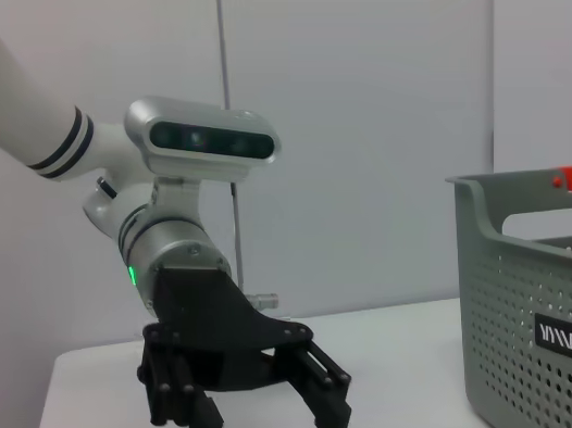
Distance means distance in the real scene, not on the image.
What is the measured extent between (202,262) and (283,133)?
402 millimetres

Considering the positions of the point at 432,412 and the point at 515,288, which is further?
the point at 432,412

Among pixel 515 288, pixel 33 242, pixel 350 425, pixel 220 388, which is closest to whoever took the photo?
pixel 220 388

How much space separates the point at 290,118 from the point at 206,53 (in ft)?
0.429

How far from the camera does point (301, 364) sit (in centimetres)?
40.4

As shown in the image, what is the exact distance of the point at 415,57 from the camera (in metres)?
0.872

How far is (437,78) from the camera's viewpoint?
88.3 centimetres

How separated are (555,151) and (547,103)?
0.059 meters

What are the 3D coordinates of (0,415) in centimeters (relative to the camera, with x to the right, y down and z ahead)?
(-34.8, 24.7, 81.0)

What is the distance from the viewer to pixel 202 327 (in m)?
0.396

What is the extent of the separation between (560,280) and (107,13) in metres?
0.596

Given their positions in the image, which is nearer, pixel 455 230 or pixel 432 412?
pixel 432 412

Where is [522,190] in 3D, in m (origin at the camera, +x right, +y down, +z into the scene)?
(0.209, -0.021, 0.583)

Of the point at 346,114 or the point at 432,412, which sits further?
the point at 346,114

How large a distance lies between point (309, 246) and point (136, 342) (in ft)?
0.822

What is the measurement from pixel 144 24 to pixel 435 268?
1.628 ft

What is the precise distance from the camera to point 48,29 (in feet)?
2.508

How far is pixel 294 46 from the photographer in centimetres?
83.3

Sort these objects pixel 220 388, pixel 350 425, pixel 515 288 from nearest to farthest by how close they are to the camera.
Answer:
pixel 220 388, pixel 515 288, pixel 350 425

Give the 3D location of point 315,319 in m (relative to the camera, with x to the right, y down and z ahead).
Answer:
(0.038, 0.136, 0.840)

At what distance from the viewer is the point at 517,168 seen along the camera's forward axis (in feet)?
2.834

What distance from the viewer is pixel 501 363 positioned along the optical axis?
1.578 feet

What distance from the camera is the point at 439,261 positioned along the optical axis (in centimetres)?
91.5
